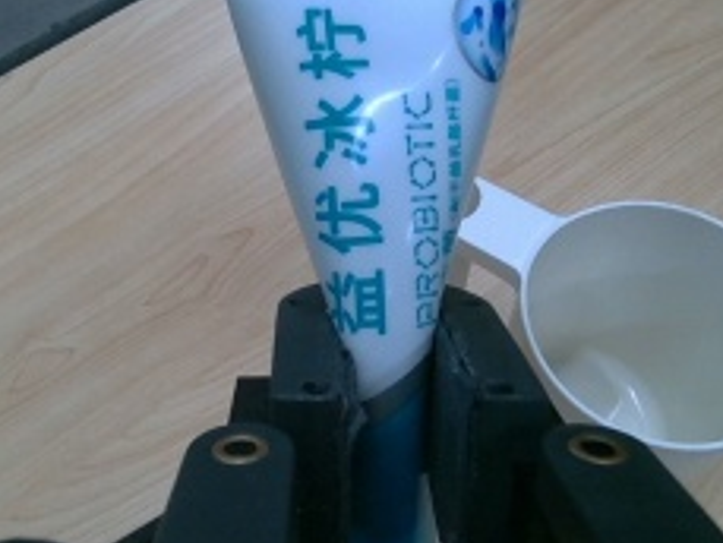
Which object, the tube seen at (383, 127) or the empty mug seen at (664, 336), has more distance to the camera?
The empty mug.
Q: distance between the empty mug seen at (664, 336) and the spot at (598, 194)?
0.102 m.
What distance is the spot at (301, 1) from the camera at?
0.075 m.
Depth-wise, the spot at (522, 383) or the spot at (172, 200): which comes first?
The spot at (522, 383).
